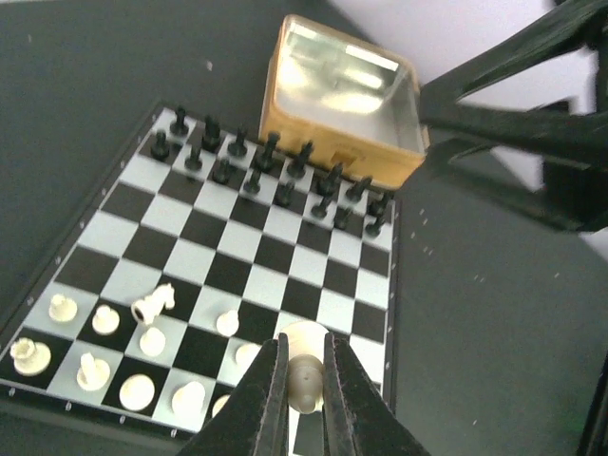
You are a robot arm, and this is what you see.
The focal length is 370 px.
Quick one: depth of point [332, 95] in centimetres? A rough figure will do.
49cm

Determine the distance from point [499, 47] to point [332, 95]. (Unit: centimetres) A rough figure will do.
37cm

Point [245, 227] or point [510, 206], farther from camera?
Point [245, 227]

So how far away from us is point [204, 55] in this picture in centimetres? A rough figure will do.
45cm

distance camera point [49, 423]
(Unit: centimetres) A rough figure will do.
21cm

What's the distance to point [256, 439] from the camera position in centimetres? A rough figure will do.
5cm

